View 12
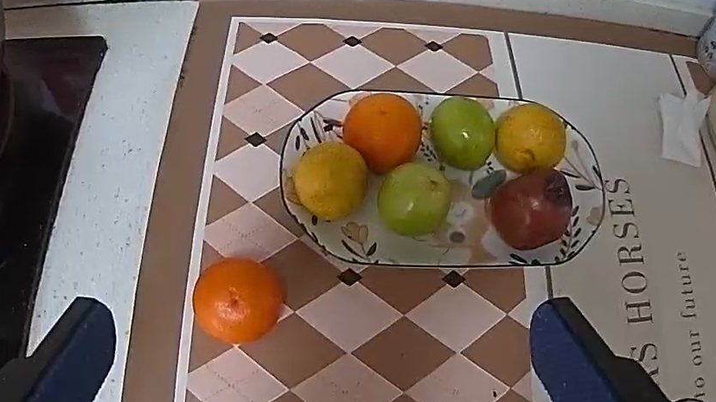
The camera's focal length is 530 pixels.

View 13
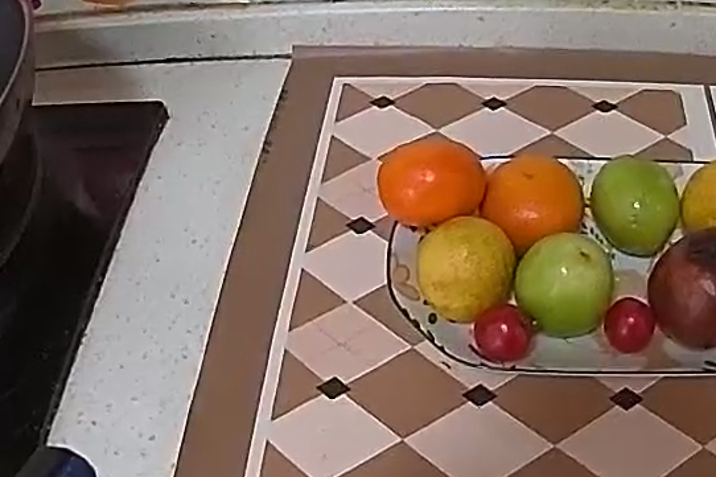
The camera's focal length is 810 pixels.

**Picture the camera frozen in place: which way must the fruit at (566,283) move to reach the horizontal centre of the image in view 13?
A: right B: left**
B

